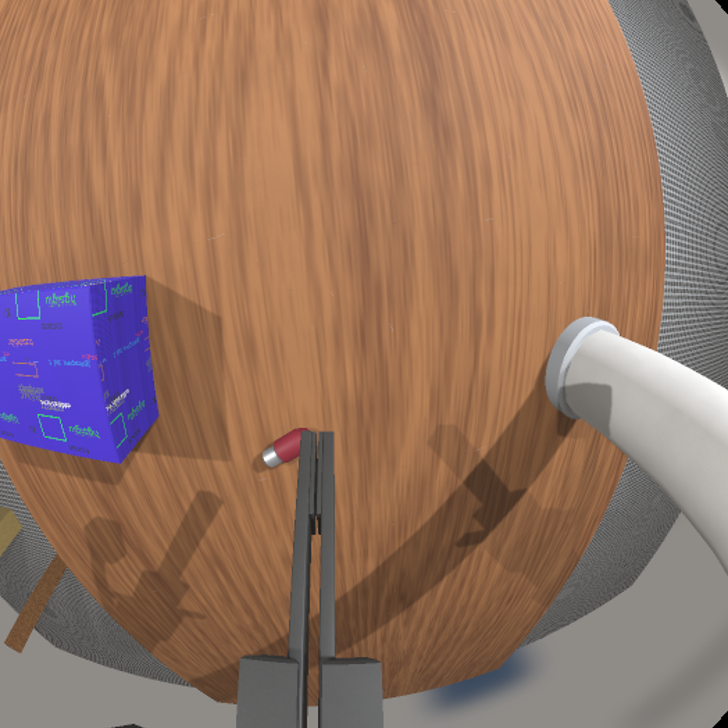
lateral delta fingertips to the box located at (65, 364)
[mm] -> left by 141
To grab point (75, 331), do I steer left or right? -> left
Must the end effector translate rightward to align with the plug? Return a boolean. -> False
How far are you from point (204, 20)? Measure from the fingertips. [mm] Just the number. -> 293
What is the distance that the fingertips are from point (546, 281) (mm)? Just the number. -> 213
